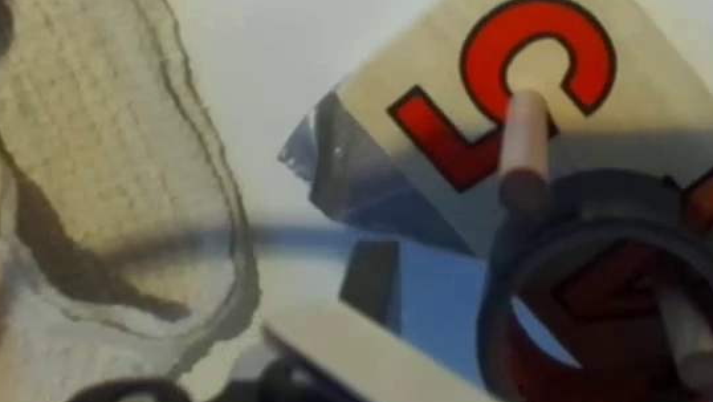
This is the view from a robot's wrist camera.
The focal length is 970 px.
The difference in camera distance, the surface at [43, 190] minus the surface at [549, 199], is 3.9 centimeters.
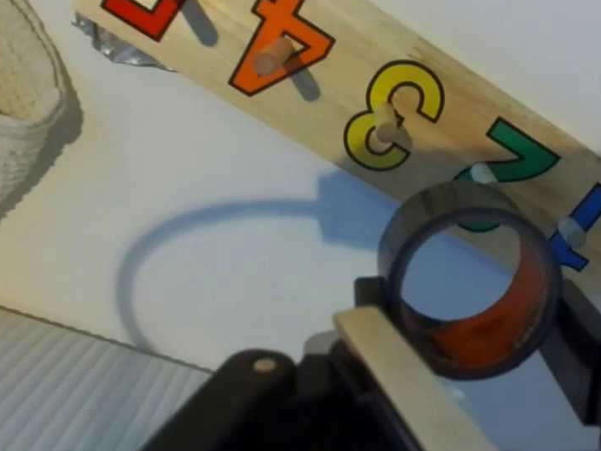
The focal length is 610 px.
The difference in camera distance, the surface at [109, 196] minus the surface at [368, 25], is 4.8 centimeters.
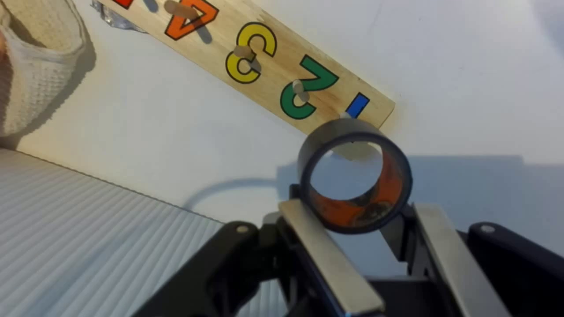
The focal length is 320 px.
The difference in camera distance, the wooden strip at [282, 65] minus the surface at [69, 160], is -4.3 centimeters.
